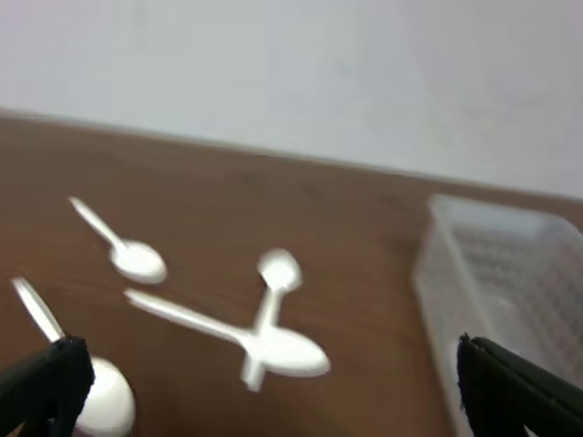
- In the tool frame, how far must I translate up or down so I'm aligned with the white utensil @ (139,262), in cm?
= down 11.6
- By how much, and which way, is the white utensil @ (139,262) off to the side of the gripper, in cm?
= left 11.6
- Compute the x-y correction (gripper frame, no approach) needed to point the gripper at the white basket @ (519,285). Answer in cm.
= right 24.3, then down 15.4
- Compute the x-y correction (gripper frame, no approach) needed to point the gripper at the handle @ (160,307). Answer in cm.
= left 8.7, then down 13.2
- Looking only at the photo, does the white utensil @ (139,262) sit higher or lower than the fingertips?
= higher
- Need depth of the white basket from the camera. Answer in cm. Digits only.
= 38.1
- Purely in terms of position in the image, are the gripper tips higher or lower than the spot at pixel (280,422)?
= higher
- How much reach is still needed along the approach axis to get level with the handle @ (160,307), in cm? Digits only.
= 18.2
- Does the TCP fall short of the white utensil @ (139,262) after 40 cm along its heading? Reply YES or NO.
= NO
